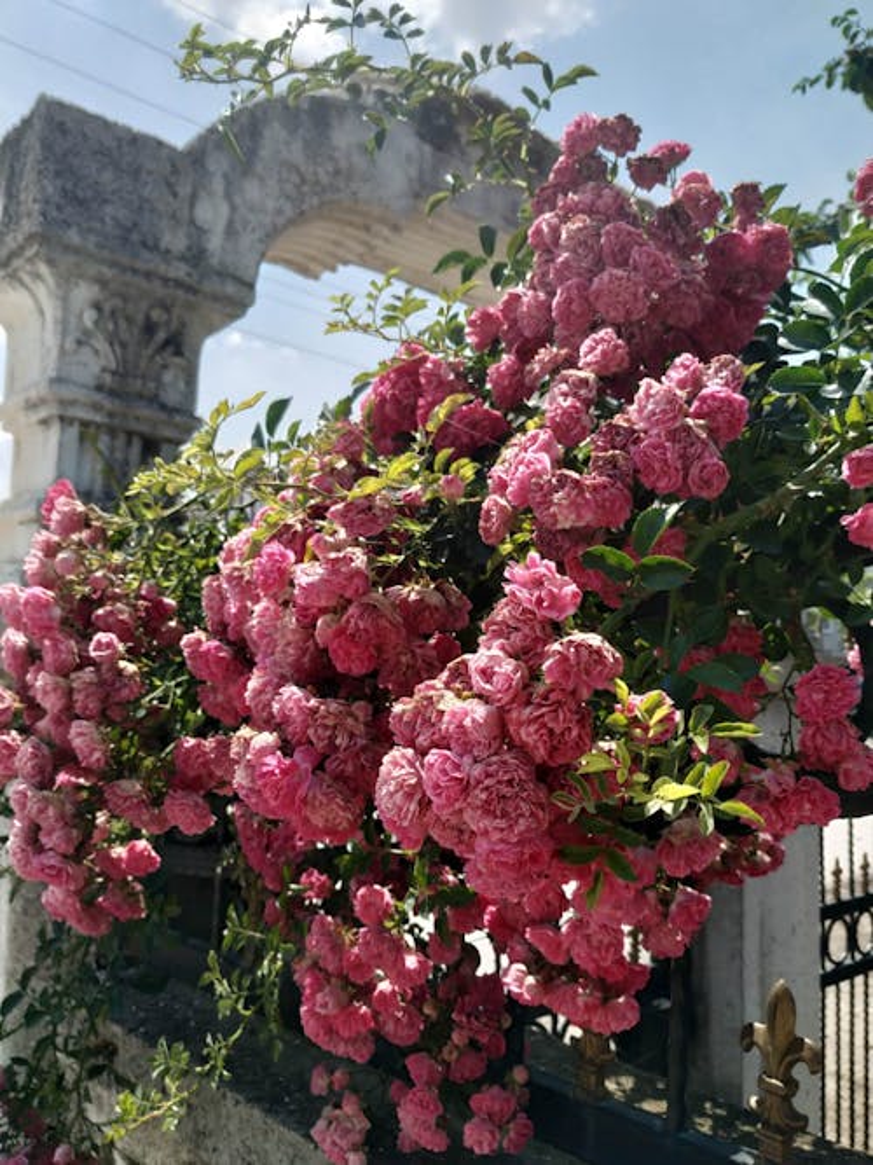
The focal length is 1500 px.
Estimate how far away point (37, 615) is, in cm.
236.6
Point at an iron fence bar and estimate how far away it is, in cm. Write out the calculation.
Position in the image: (678, 1045)
Endpoints: (674, 1134), (681, 956)
Apparent size = √((681 - 674)² + (1134 - 956)²) = 178 px
Physical size ≈ 23.6 cm
Depth = focal length · physical size / apparent size = 1500 · 23.6 / 178 = 198.9 cm
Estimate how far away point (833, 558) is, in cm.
182.5
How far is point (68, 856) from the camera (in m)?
2.288
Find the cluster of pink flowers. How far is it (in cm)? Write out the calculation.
Position in the image: (631, 268)
Endpoints: (474, 344), (760, 201)
Apparent size = √((760 - 474)² + (344 - 201)²) = 320 px
Physical size ≈ 42.7 cm
Depth = focal length · physical size / apparent size = 1500 · 42.7 / 320 = 200.2 cm
